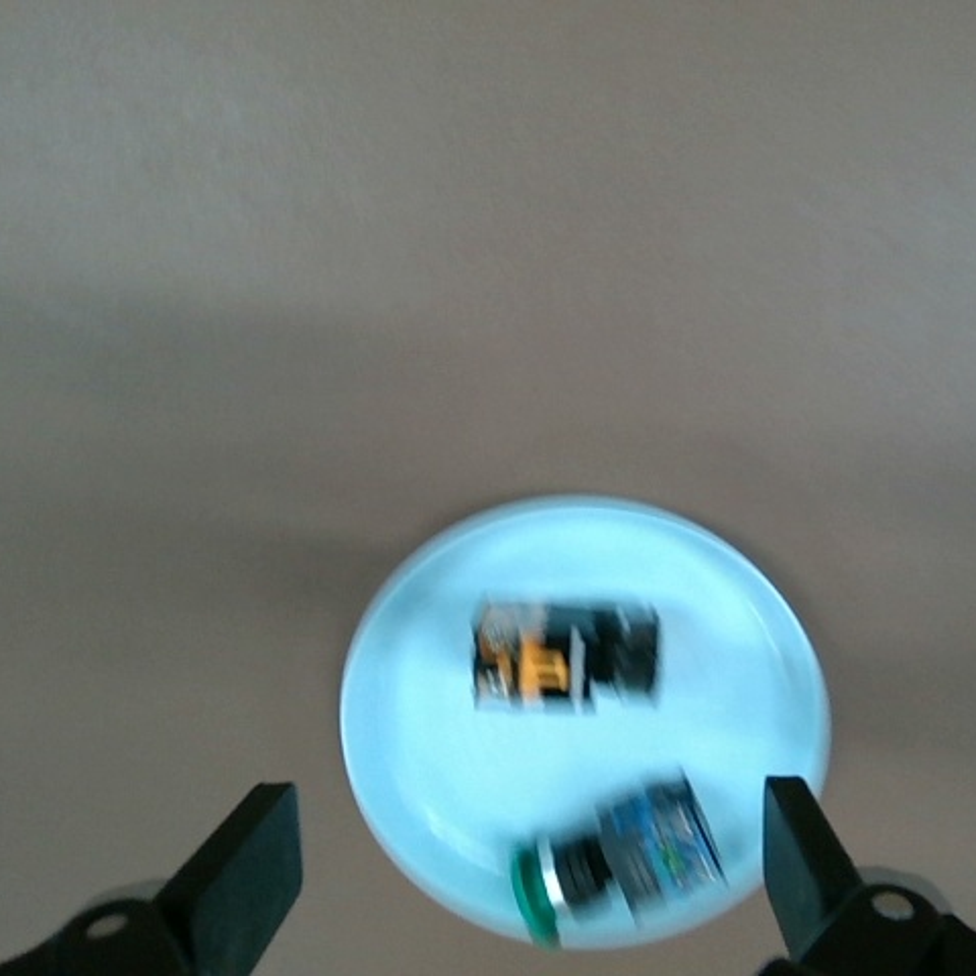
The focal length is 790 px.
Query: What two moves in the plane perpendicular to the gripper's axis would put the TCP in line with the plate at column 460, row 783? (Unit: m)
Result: 0.041 m left, 0.068 m down
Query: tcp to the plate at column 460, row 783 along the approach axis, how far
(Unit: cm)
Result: Around 15.1 cm
